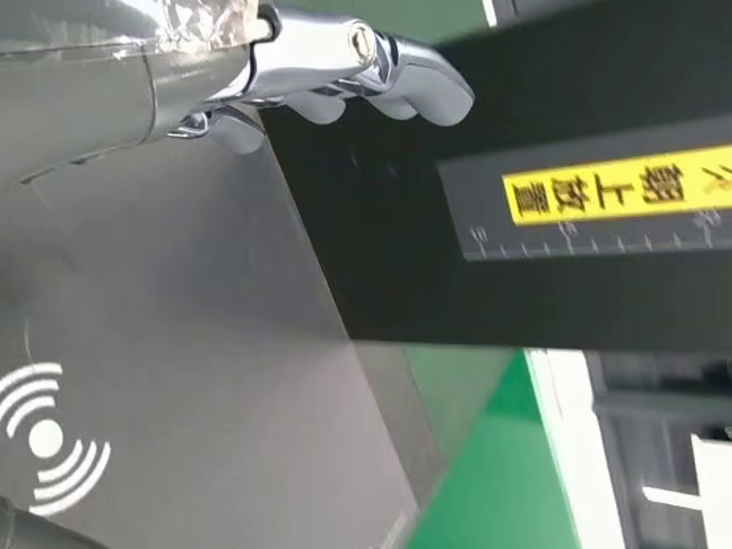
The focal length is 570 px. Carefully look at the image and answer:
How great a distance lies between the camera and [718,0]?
0.171 metres

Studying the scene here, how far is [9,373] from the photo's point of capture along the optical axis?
0.181 metres

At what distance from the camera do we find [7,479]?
179mm

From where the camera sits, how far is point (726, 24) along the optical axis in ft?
0.566

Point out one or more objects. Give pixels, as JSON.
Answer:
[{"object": "black column", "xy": [611, 211]}]
